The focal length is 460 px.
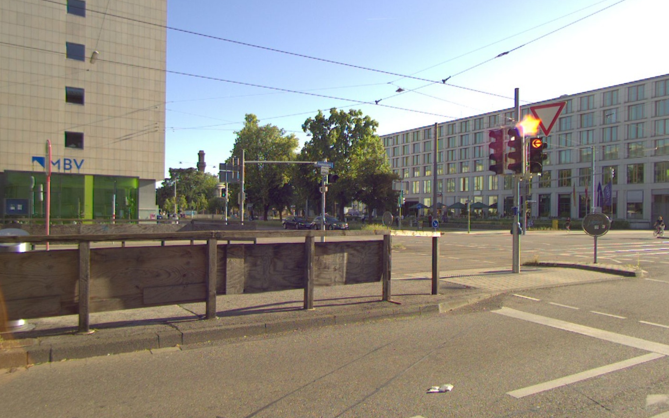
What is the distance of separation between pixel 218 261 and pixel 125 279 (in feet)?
3.69

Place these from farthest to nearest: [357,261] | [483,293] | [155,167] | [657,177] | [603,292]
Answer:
[657,177] > [155,167] > [603,292] > [483,293] > [357,261]

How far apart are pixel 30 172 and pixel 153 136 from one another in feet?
34.1

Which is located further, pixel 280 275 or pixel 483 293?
pixel 483 293

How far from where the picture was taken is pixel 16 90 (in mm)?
32439

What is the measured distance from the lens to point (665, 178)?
74.0m

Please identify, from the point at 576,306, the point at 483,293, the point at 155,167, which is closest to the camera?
the point at 576,306

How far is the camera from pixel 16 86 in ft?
107

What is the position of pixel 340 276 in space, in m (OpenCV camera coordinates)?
(0.07, 0.97, 6.89)

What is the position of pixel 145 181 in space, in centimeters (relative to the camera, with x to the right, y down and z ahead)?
(-1587, -225, 3787)

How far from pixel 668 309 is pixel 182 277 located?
7.50 m

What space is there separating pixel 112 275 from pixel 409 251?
43.8 ft

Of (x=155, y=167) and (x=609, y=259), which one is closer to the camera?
(x=609, y=259)

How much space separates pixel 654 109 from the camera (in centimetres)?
7597

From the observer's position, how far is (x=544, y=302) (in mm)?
7923

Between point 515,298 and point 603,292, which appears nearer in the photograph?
point 515,298

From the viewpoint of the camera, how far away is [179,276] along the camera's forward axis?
5492 millimetres

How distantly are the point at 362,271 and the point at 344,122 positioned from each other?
61.2 m

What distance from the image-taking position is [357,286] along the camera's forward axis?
8.52m

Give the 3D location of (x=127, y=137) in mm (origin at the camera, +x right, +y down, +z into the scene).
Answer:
(-16877, -5593, 36734)

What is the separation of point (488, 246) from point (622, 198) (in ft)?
234

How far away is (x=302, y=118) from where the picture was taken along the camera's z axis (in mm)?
66172

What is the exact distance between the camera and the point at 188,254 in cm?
557
